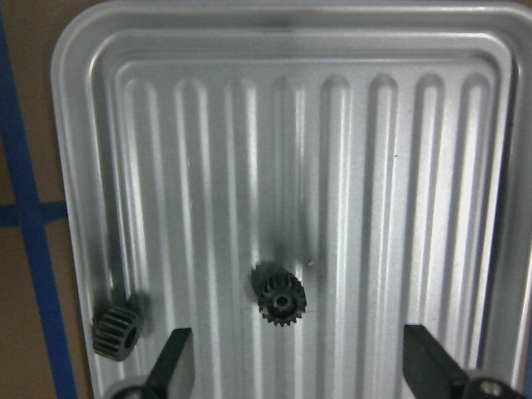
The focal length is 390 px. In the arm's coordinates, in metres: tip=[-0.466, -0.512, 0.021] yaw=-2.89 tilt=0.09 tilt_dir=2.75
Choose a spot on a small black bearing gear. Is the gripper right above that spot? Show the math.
Small black bearing gear: pixel (279, 291)
Going straight down, the gripper lands at: (292, 325)
Error right in the image ≈ -0.005 m
Error up in the image ≈ 0.016 m
Image right, in the arm's axes = (cos(yaw), sin(yaw)) = (cos(-2.89), sin(-2.89)) = (-0.969, -0.249)
Image up, in the arm's axes = (-sin(yaw), cos(yaw)) = (0.249, -0.969)
Move = error right × image right + error up × image up = -0.005 × (-0.969, -0.249) + 0.016 × (0.249, -0.969) = (0.009, -0.014) m
Target = tip + move = (-0.466, -0.512) + (0.009, -0.014) = (-0.457, -0.526) m
Distance to move = √(0.009² + (-0.014)²) = 0.017 m
Lined up (within 0.02 m)? 0.017 < 0.02, so yes
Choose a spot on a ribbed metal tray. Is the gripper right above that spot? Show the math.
Ribbed metal tray: pixel (346, 143)
Going straight down, the gripper lands at: (292, 325)
Error right in the image ≈ 0.026 m
Error up in the image ≈ 0.079 m
Image right, in the arm's axes = (cos(yaw), sin(yaw)) = (cos(-2.89), sin(-2.89)) = (-0.969, -0.249)
Image up, in the arm's axes = (-sin(yaw), cos(yaw)) = (0.249, -0.969)
Move = error right × image right + error up × image up = 0.026 × (-0.969, -0.249) + 0.079 × (0.249, -0.969) = (-0.006, -0.083) m
Target = tip + move = (-0.466, -0.512) + (-0.006, -0.083) = (-0.472, -0.595) m
Distance to move = √((-0.006)² + (-0.083)²) = 0.083 m
Lined up (within 0.02 m)? 0.083 ≥ 0.02, so no
